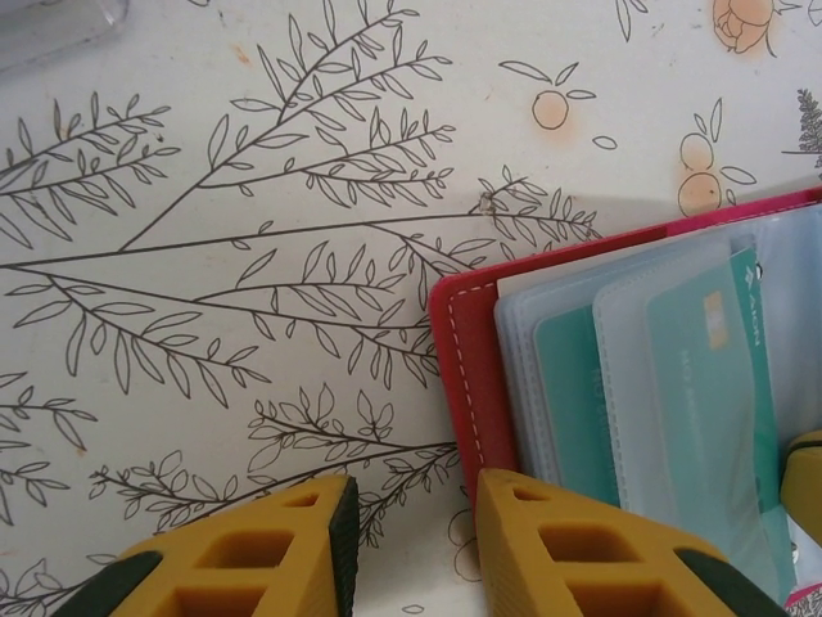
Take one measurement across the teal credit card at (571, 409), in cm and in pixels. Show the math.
Real span ≈ 1.0 cm
Edge pixels: (549, 413), (605, 405)
Apparent span = √((605 − 549)² + (413 − 405)²) = 57 px
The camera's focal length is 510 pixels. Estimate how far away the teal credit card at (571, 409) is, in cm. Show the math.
Distance from the camera = focal length × real span / apparent span = 510 × 1.0 / 57 = 8.9 cm
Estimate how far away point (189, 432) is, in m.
0.087
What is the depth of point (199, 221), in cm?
8.6
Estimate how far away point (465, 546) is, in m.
0.104
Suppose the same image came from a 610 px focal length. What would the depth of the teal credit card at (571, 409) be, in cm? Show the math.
Distance from the camera = focal length × real span / apparent span = 610 × 1.0 / 57 = 10.7 cm
